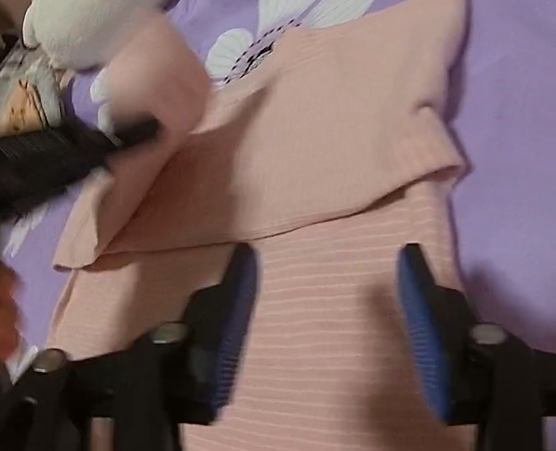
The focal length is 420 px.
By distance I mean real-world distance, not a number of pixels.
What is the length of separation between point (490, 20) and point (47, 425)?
10.32 inches

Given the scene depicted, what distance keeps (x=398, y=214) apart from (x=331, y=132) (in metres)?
0.070

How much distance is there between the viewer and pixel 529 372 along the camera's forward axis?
0.065 meters

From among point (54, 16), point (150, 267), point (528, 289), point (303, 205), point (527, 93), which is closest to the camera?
point (528, 289)

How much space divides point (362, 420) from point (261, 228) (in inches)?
4.57

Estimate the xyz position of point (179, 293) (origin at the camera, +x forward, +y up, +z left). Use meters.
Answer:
(0.260, -0.045, 0.063)

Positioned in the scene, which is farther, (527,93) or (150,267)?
(150,267)

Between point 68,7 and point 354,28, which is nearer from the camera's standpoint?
point 354,28

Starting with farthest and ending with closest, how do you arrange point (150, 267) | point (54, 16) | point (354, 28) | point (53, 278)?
point (54, 16) → point (53, 278) → point (150, 267) → point (354, 28)

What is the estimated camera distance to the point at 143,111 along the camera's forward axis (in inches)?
8.90

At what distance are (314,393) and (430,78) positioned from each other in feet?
0.493

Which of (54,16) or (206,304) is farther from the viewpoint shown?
(54,16)

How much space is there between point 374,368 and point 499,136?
0.113 meters

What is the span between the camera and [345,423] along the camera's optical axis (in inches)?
5.84

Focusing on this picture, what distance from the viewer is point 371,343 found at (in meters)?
0.158

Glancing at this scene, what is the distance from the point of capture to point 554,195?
5.31 inches

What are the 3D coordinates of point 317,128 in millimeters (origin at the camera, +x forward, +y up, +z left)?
(233, 55, -23)

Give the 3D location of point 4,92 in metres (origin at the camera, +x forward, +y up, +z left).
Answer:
(1.114, 0.385, 0.928)

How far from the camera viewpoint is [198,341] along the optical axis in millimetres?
86

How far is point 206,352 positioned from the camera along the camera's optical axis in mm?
83

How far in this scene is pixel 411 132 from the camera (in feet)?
0.563

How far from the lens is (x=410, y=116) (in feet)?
0.569

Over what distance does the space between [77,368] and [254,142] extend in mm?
214
